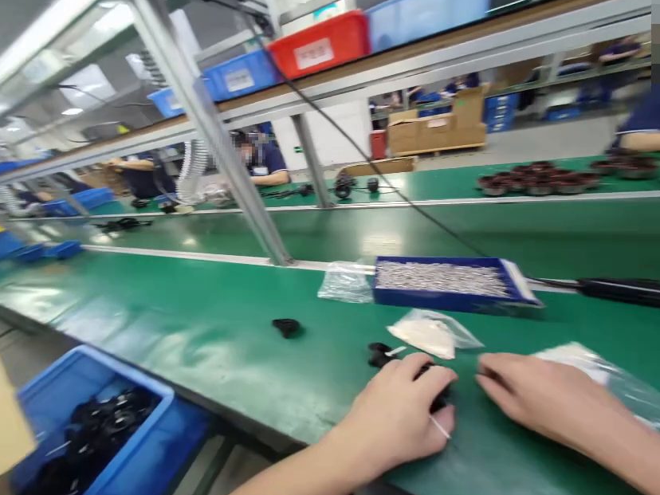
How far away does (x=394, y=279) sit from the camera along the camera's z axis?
21.70 inches

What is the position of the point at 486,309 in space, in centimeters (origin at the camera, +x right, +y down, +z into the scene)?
(25.9, 13.7, 49.1)

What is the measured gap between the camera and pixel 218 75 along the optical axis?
14.88 inches

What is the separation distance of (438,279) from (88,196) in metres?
2.647

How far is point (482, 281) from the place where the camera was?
53.3 centimetres

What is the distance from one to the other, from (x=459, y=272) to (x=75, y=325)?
0.963 metres

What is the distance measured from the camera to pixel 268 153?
4.844ft

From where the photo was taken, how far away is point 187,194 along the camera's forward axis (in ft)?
3.538

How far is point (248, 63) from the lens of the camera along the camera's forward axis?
1.158 ft

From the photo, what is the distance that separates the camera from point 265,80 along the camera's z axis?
0.369 metres

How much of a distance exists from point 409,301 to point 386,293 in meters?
0.043

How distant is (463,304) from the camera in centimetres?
49.6

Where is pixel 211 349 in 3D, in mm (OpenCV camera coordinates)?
(-241, 274, 501)

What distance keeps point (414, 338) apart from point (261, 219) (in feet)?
1.422

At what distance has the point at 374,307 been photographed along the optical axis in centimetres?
55.5

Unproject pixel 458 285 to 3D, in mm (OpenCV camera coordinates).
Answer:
(232, 92, 526)

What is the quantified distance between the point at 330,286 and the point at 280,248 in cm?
19.8
